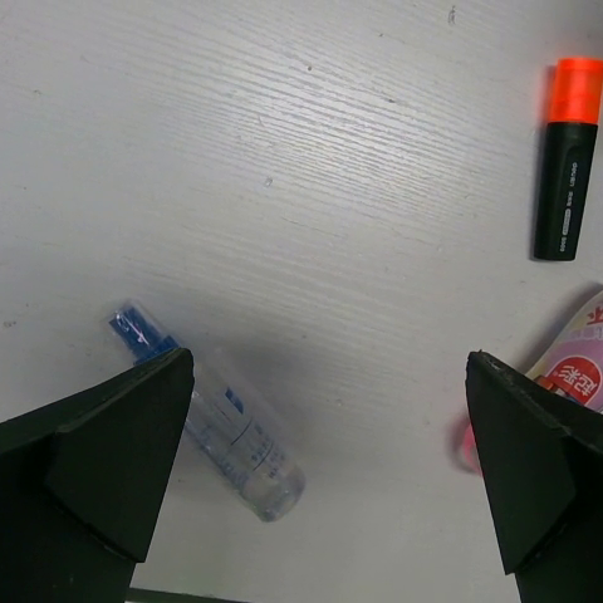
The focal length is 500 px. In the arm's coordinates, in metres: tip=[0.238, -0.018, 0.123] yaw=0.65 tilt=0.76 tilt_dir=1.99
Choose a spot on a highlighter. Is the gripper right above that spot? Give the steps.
Highlighter: at (573, 118)
Spot straight below the gripper: (289, 305)
Error right in the image ≈ 0.146 m
Error up in the image ≈ 0.096 m
Image right, in the arm's axes = (cos(yaw), sin(yaw)) = (cos(0.65), sin(0.65)) = (0.796, 0.605)
Image up, in the arm's axes = (-sin(yaw), cos(yaw)) = (-0.605, 0.796)
Move = error right · image right + error up · image up = 0.146 · (0.796, 0.605) + 0.096 · (-0.605, 0.796) = (0.058, 0.165) m
Goal = tip + move = (0.238, -0.018) + (0.058, 0.165) = (0.296, 0.147) m
Length of the move = √(0.058² + 0.165²) = 0.175 m
Lined up (within 0.02 m)? 0.175 ≥ 0.02, so no
